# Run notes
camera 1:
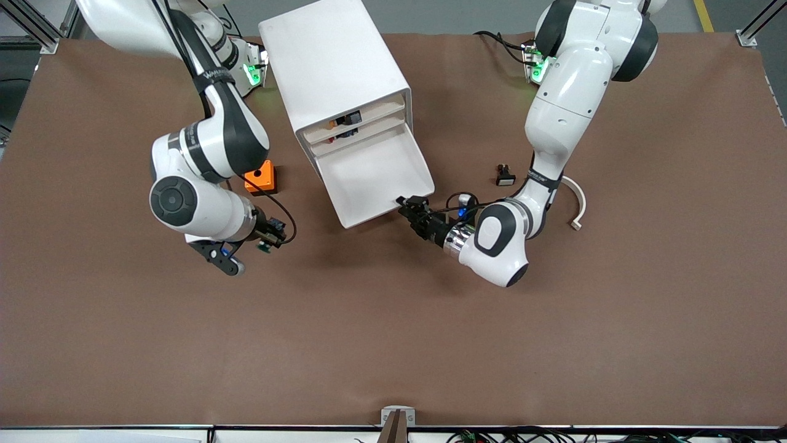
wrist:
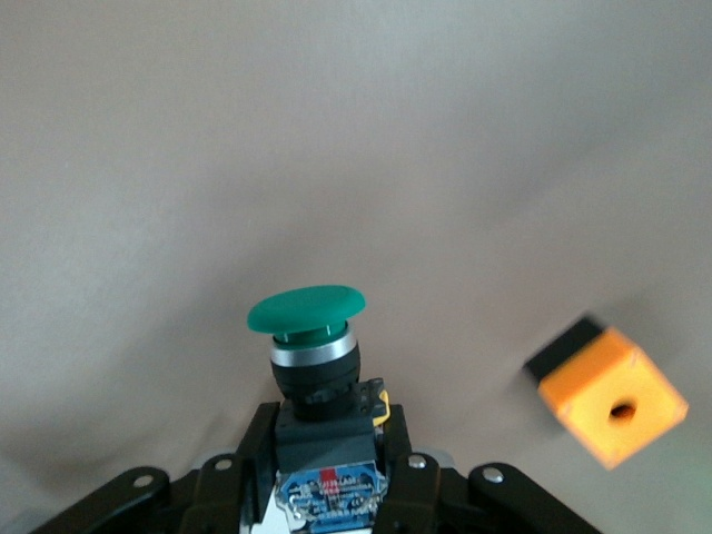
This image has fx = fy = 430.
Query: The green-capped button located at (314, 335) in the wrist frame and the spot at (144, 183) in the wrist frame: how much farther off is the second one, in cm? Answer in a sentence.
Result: It's 16.4 cm farther away.
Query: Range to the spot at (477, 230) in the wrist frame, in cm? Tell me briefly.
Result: About 33.0 cm from the camera.
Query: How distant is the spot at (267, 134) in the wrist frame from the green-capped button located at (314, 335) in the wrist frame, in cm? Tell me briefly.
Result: Best guess: 20.1 cm.
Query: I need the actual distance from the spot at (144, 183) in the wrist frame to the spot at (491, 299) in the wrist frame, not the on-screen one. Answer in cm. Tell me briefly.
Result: About 27.8 cm.
